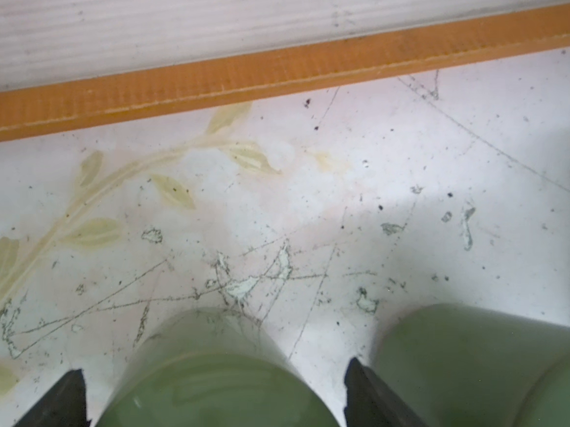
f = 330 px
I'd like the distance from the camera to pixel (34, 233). 5.5 in, roughly.
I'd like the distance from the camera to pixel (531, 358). 4.7 in, roughly.
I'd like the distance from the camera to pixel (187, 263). 6.2 in, roughly.
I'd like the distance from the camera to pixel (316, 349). 6.7 in, roughly.
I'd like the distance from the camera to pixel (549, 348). 4.8 in, roughly.
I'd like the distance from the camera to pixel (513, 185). 8.2 in, roughly.
